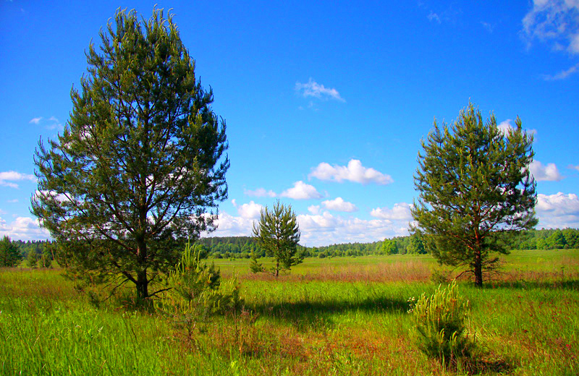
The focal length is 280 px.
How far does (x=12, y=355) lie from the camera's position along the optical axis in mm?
3406

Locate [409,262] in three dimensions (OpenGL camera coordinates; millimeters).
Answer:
(10436, -6464, -24391)

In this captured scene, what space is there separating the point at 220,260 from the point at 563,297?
7658 centimetres

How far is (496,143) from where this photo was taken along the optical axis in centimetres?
1161

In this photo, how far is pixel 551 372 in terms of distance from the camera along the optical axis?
13.1ft

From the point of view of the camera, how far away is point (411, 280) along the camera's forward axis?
15.3 m

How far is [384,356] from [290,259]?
15.4 meters

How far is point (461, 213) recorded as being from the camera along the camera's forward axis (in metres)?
11.9

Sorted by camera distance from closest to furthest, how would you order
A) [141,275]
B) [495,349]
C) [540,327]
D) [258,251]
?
[495,349] → [540,327] → [141,275] → [258,251]

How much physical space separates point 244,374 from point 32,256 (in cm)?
4789

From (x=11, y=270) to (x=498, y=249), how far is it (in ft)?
90.4

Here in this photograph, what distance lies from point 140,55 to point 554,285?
17.2m

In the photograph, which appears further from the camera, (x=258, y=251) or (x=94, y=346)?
(x=258, y=251)

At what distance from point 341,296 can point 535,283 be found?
9.05 metres

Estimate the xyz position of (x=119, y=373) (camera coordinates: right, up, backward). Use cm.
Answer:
(-193, -211, -318)

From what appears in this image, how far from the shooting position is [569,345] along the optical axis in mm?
5113

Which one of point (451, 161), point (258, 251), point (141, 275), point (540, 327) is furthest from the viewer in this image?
point (258, 251)

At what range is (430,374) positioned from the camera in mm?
4012

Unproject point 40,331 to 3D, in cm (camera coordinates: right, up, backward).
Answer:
(-386, -223, -434)

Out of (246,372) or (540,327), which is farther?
(540,327)

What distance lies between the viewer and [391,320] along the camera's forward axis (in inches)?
295

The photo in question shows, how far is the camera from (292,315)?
322 inches
